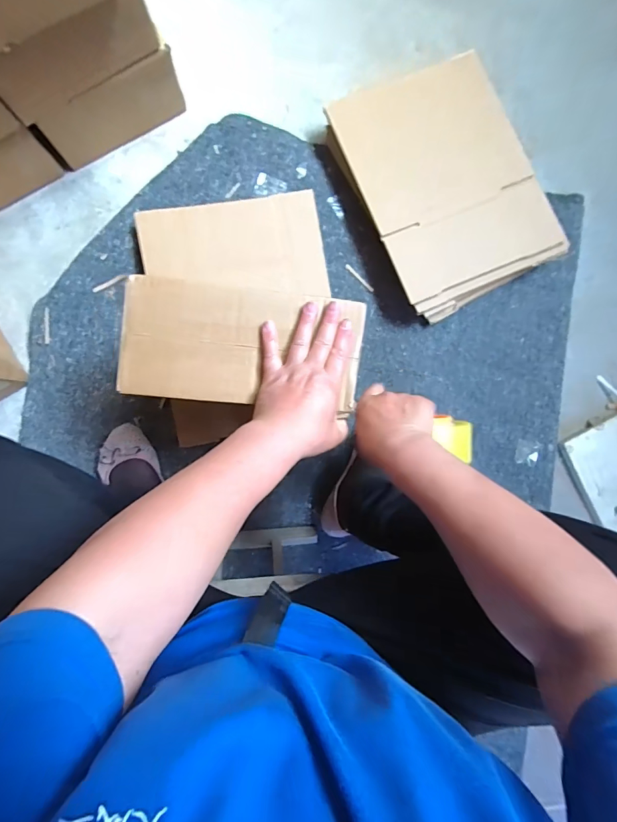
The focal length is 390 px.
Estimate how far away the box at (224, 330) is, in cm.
42.7
